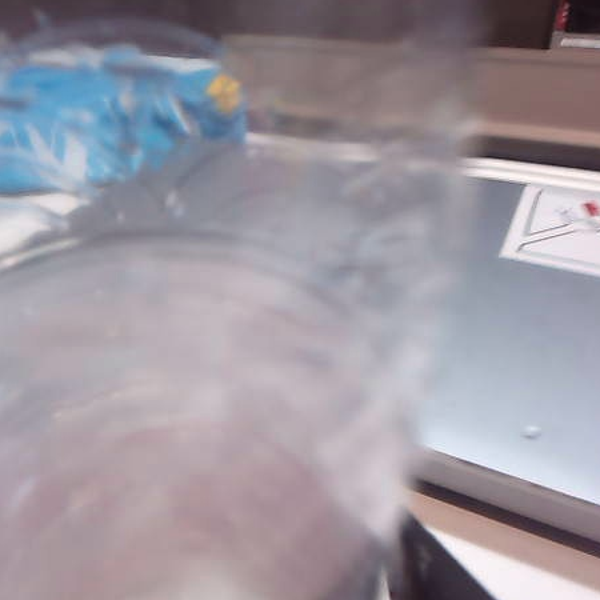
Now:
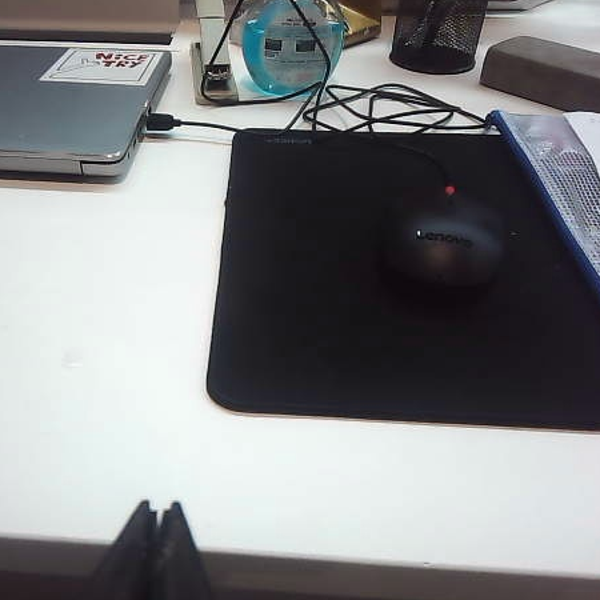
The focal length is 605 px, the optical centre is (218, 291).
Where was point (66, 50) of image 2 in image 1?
[524, 187]
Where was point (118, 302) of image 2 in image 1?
out of view
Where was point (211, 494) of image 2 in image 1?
out of view
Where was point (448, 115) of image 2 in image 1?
out of view
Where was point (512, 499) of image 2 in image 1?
out of view
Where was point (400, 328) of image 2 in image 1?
out of view
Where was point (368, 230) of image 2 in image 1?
out of view
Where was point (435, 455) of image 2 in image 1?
out of view
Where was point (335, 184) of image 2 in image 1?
out of view
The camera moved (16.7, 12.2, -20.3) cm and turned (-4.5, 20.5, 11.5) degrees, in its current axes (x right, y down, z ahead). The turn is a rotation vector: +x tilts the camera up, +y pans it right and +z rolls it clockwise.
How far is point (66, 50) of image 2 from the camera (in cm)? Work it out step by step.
In image 1: (524, 187)
Lens distortion: small
Without the rotation = (524, 187) rotated by (4.5, -20.5, -11.5) degrees = (261, 116)
Disparity in x = 261 − 66 = 195 px
Pixels from centre = 261 − 218 = 43 px
Depth = (focal length × move right − pixels from centre × move ahead) ÷ disparity = (605 × 16.7 − 43 × (-20.3)) ÷ 195 = (10103.5 − (-872.9)) ÷ 195 = 10976.4 ÷ 195 = 56.3 cm
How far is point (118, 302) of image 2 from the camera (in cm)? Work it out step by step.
In image 1: out of view, so can't triangulate
Estimated depth ≈ 31.5 cm
